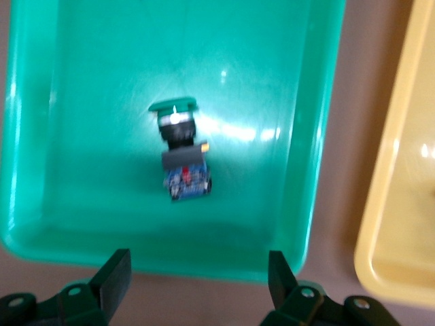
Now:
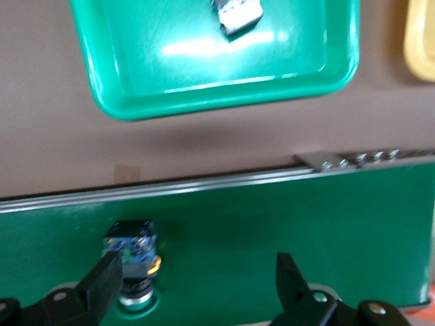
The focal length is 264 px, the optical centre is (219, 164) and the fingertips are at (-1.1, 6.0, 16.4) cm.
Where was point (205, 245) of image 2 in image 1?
out of view
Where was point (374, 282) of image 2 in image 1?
out of view
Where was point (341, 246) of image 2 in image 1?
out of view
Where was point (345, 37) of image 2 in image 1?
[297, 227]
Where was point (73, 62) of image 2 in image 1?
out of view
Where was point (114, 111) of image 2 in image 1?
[17, 249]
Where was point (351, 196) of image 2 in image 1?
out of view
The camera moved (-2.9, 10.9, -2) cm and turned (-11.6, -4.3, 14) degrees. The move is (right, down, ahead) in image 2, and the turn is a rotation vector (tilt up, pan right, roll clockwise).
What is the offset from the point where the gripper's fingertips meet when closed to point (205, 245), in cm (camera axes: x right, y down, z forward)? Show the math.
In image 1: out of view, so can't triangulate
Depth by eye ~ 24.0 cm
Right of the camera = (x - centre x) * depth / focal length = (205 - 219) * 24.0 / 264 = -1.3 cm
Down from the camera = (y - centre y) * depth / focal length = (245 - 164) * 24.0 / 264 = 7.4 cm
Offset = (right, down, depth) - fingertips = (-1.3, 7.4, 24.0) - (-1.1, 6.0, 16.4) = (-0.2, 1.4, 7.6) cm
Between the fingers? no
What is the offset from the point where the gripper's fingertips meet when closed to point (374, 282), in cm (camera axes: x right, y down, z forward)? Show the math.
In image 1: out of view, so can't triangulate
Depth by eye ~ 25.5 cm
Right of the camera ~ 15.2 cm
Down from the camera ~ 11.6 cm
Offset = (right, down, depth) - fingertips = (15.2, 11.6, 25.5) - (-1.1, 6.0, 16.4) = (16.3, 5.6, 9.1) cm
Between the fingers? no
